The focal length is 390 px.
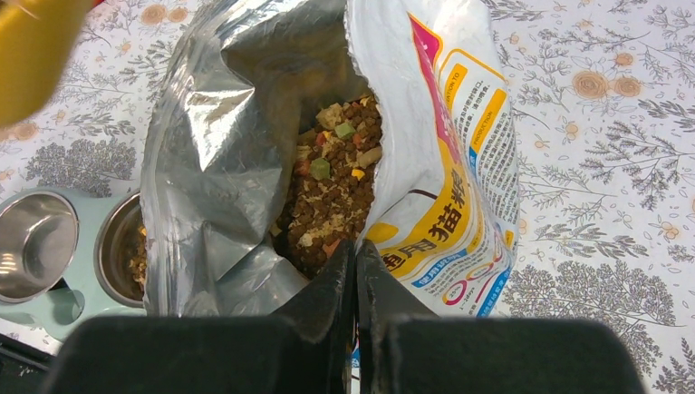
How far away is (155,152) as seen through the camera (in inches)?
8.18

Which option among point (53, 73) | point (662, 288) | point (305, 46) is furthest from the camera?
point (662, 288)

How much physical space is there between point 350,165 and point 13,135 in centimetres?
51.7

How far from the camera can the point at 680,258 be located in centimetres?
37.1

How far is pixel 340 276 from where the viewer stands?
104 mm

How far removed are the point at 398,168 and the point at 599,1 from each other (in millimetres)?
522

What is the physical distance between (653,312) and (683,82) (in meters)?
0.272

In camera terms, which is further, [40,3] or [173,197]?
[173,197]

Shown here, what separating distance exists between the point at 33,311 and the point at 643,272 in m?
0.603

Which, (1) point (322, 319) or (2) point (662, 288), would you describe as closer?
(1) point (322, 319)

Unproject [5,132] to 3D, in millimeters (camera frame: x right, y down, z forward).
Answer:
(-473, -88, 551)

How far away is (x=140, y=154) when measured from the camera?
0.505 m

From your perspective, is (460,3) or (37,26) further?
(460,3)

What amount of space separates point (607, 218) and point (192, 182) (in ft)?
1.304

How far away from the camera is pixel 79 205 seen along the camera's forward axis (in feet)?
1.402

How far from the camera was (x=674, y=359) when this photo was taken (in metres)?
0.342

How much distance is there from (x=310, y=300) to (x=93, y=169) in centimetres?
52.9

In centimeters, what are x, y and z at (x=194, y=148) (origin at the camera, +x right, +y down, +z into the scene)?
(-8.4, -2.7, 21.7)

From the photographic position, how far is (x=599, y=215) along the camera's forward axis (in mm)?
397

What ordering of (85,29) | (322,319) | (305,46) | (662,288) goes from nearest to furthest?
(322,319) < (305,46) < (662,288) < (85,29)

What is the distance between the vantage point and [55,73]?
0.130 m

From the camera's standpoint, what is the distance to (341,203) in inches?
12.18

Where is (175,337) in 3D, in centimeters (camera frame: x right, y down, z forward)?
(-1.5, 1.2, 3.4)
